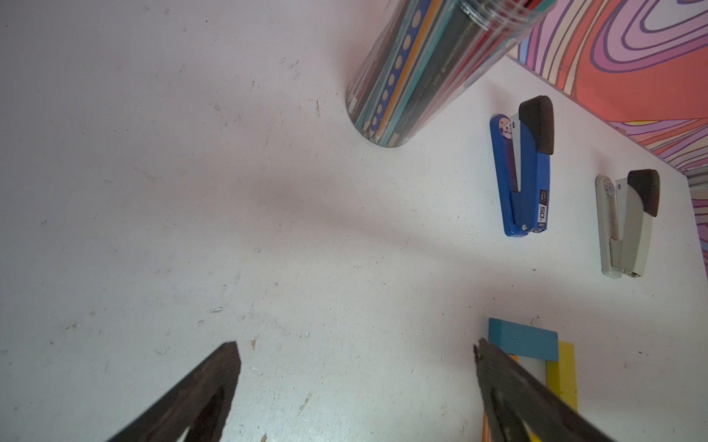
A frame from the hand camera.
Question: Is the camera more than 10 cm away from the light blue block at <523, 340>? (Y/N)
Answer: Y

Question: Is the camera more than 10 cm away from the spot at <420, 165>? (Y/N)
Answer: Y

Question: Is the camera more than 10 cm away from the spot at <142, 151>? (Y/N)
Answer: Y

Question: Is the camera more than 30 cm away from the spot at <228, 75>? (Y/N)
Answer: N

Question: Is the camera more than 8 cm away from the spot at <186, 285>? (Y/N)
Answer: Y

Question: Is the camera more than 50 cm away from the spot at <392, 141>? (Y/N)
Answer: N

